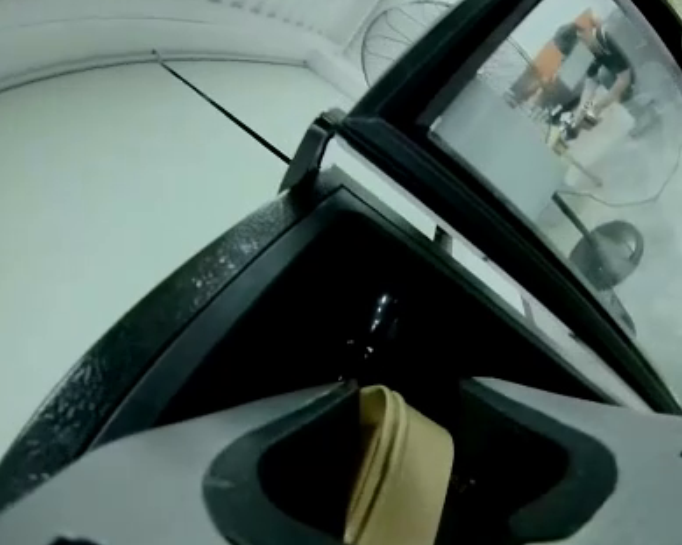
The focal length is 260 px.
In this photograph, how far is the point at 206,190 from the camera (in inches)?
36.47

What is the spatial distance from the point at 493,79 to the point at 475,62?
2.5cm

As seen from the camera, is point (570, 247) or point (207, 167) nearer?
point (570, 247)

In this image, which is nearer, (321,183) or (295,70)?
(321,183)

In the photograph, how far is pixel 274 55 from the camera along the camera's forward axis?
210.2cm

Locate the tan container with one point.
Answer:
(397, 482)

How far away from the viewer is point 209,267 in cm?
11.1

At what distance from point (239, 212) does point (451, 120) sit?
0.903 meters

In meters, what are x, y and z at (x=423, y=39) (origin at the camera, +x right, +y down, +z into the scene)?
(0.043, -0.145, 0.124)

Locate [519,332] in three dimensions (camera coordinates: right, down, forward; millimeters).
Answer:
(141, 51, 179)

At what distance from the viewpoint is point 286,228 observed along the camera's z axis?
143 millimetres

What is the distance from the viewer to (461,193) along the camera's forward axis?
140 millimetres

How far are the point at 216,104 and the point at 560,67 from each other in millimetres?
1585

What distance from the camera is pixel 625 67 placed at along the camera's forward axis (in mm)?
123

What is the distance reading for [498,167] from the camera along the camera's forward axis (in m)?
0.168

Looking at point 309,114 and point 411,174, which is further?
point 309,114

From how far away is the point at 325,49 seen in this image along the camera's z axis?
98.88 inches

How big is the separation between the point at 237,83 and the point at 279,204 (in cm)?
196.8
